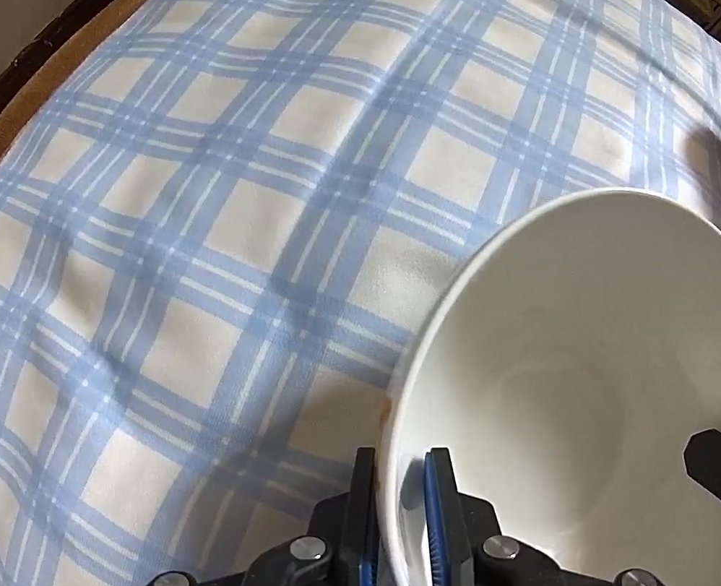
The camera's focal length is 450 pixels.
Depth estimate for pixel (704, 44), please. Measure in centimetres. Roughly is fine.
It's 24 cm away.
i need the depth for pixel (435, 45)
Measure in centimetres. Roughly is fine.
Around 19 cm.
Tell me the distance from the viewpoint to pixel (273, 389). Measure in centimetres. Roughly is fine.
Estimated at 14 cm.
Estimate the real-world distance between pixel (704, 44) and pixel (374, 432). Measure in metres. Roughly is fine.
roughly 0.38 m
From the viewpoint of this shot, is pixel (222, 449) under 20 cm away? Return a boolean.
True
